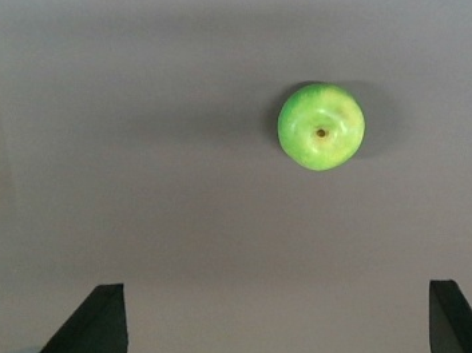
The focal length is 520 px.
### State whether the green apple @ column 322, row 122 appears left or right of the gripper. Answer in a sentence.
In this image, the green apple @ column 322, row 122 sits on the gripper's right.

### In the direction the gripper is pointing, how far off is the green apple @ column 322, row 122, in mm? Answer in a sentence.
Along the tool axis, the green apple @ column 322, row 122 sits beyond the tool tip by 304 mm.

